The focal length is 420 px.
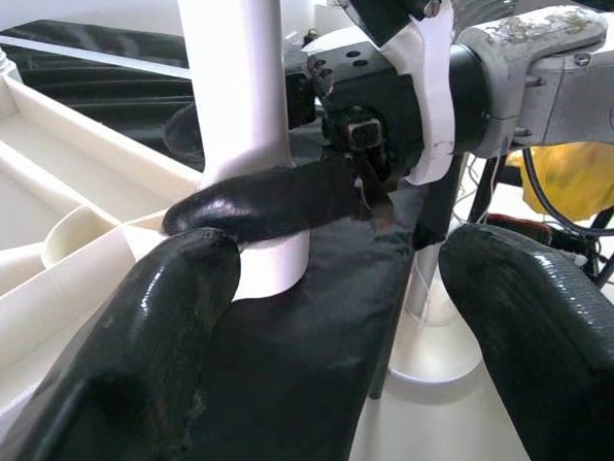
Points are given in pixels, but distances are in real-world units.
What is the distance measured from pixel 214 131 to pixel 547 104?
13.8 cm

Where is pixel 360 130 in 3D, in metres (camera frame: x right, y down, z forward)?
(0.019, -0.036, 0.146)

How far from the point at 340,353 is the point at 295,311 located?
0.04 meters

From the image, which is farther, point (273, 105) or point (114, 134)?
point (114, 134)

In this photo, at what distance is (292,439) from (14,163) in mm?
277

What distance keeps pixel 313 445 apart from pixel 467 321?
0.401 feet

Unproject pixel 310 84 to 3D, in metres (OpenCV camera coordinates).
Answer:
(0.001, -0.062, 0.171)

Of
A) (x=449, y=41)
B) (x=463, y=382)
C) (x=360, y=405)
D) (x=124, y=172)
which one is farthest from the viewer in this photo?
(x=463, y=382)

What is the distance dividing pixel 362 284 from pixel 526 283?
0.573 ft

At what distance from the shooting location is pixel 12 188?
0.29 meters

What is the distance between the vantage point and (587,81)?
0.17m

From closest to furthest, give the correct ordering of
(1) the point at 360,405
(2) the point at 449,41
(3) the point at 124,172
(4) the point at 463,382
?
(2) the point at 449,41
(1) the point at 360,405
(3) the point at 124,172
(4) the point at 463,382

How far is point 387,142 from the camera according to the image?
0.15m

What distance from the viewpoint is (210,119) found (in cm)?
15.0

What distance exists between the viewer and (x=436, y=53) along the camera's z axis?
145mm

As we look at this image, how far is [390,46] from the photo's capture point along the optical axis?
0.15m

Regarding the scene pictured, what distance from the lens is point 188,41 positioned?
5.64 inches

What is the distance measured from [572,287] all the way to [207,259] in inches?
2.54

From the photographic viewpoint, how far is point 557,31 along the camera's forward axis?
16.2 cm

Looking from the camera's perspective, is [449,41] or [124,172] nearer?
[449,41]

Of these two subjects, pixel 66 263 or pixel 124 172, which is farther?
pixel 124 172

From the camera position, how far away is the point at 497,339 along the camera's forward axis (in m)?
0.08

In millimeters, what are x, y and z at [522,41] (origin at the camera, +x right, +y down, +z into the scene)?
(86, -75, 159)
